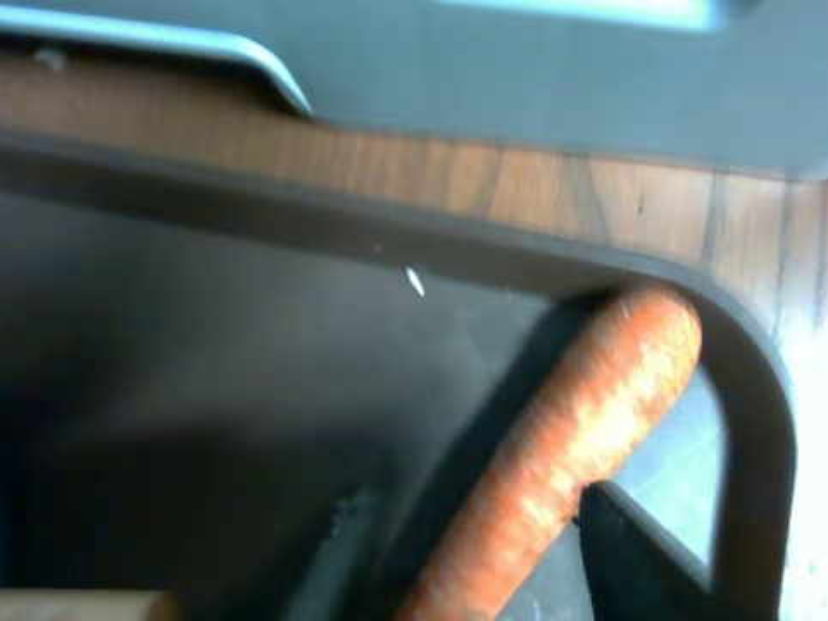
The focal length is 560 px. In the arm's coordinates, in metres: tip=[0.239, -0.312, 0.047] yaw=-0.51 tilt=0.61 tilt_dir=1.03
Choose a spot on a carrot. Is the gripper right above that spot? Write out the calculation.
Carrot: at (614, 385)
Where the gripper would land: (463, 469)
Error right in the picture ≈ 0.033 m
Error up in the picture ≈ 0.022 m
Picture right, in the arm's axes = (cos(yaw), sin(yaw)) = (cos(-0.51), sin(-0.51)) = (0.873, -0.488)
Picture up, in the arm's axes = (-sin(yaw), cos(yaw)) = (0.488, 0.873)
Move = error right * picture right + error up * picture up = 0.033 * (0.873, -0.488) + 0.022 * (0.488, 0.873) = (0.040, 0.003) m
New position = tip + move = (0.239, -0.312) + (0.040, 0.003) = (0.279, -0.309) m
Length of the move = sqrt(0.040^2 + 0.003^2) = 0.040 m
Lined up (within 0.02 m)? 0.040 >= 0.02, so no
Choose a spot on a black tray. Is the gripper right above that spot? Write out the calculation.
Black tray: at (407, 370)
Where the gripper would land: (463, 469)
Error right in the picture ≈ -0.016 m
Error up in the picture ≈ 0.026 m
Picture right, in the arm's axes = (cos(yaw), sin(yaw)) = (cos(-0.51), sin(-0.51)) = (0.873, -0.488)
Picture up, in the arm's axes = (-sin(yaw), cos(yaw)) = (0.488, 0.873)
Move = error right * picture right + error up * picture up = -0.016 * (0.873, -0.488) + 0.026 * (0.488, 0.873) = (-0.001, 0.031) m
New position = tip + move = (0.239, -0.312) + (-0.001, 0.031) = (0.238, -0.281) m
Length of the move = sqrt((-0.001)^2 + 0.031^2) = 0.031 m
Lined up (within 0.02 m)? 0.031 >= 0.02, so no
